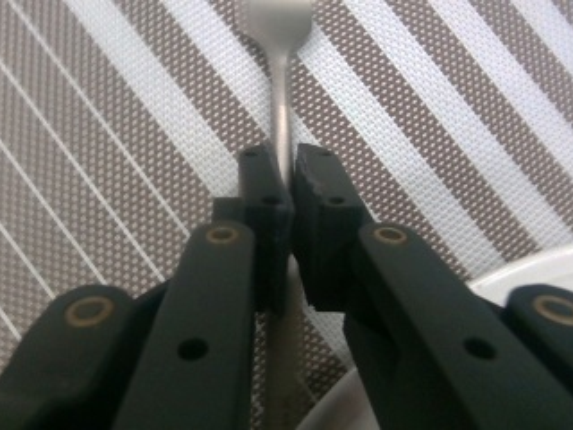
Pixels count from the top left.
the brown-and-white striped placemat @ [58, 135]–the white plate @ [566, 260] distance:
12.7 centimeters
far object the white plate @ [566, 260] vs the utensil @ [278, 54]:
the utensil
viewer distance to the brown-and-white striped placemat @ [58, 135]:
10.4 centimeters
distance camera to point [151, 36]:
11.1 centimeters
distance camera to point [550, 190]:
12.5 centimeters
depth to point [258, 120]:
11.3 centimeters
true distance point [419, 154] to the utensil @ [278, 54]:
5.1 centimeters
